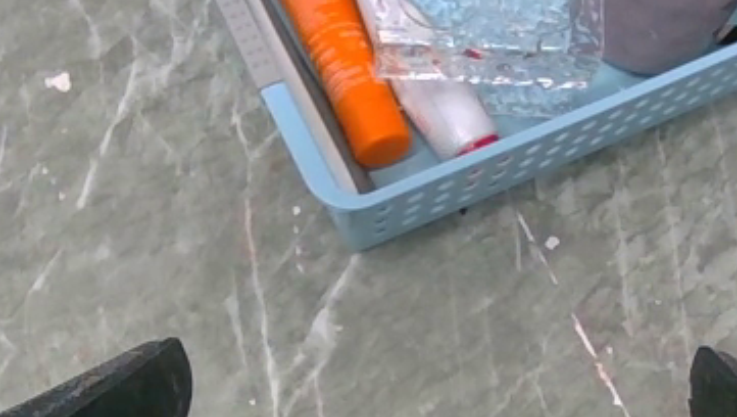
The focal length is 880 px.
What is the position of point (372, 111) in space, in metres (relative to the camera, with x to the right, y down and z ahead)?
(0.003, -0.046, 0.430)

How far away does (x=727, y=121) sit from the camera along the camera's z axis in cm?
46.7

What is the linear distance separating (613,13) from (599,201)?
95 millimetres

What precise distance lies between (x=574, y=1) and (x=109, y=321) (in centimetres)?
27.6

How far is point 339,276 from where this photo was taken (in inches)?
16.92

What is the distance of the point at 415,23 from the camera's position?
41.9cm

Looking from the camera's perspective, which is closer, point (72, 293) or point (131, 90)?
point (72, 293)

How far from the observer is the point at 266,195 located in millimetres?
445

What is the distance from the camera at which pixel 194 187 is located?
446 mm

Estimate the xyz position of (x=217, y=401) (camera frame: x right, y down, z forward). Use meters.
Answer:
(-0.067, 0.088, 0.406)

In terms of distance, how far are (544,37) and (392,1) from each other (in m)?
0.089

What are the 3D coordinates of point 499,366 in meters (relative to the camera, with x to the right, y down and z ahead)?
(0.063, 0.076, 0.414)

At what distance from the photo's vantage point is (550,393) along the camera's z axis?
410 mm

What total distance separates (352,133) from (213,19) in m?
0.109

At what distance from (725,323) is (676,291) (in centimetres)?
2.9

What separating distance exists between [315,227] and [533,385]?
0.131 meters

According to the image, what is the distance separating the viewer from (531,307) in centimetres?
42.5

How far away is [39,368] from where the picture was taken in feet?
1.349

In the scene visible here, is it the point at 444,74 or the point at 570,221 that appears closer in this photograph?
the point at 444,74

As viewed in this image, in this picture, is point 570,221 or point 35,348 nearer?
point 35,348

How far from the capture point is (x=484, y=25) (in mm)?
447
